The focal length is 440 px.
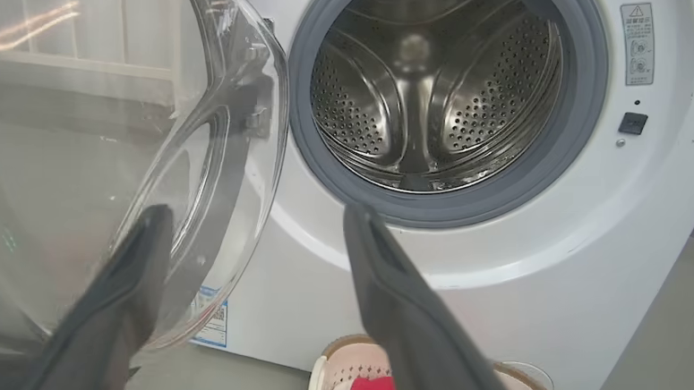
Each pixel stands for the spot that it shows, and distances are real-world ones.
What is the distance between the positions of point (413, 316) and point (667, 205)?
58.1 cm

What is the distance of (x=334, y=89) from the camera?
2.933ft

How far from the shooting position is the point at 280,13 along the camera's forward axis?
49.1 centimetres

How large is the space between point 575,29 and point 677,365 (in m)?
0.765

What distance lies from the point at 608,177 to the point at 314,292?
0.385 meters

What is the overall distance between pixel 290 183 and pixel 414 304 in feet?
1.689

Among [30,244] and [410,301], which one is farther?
[30,244]

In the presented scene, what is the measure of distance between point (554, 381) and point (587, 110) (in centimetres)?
38.0

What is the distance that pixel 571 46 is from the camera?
1.643ft

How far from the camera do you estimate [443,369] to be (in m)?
0.066

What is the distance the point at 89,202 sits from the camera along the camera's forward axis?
249 millimetres

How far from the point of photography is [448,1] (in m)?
0.776

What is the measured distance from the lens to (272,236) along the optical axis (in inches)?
23.40

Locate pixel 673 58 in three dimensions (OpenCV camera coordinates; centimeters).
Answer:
(32.7, -13.9, 49.5)

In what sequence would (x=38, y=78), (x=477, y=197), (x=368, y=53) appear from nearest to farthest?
(x=38, y=78) → (x=477, y=197) → (x=368, y=53)

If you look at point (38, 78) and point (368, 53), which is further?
point (368, 53)

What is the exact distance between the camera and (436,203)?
598 mm

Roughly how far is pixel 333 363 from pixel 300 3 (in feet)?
1.521

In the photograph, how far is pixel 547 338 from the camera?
63.6 centimetres

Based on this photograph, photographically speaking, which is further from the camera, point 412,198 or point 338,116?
point 338,116

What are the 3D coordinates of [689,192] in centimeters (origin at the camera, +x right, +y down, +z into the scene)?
(36.5, -0.3, 53.8)

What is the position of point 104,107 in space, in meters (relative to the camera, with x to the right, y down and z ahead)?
(-0.151, -0.054, 0.249)

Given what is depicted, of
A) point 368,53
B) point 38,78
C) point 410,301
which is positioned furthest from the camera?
point 368,53
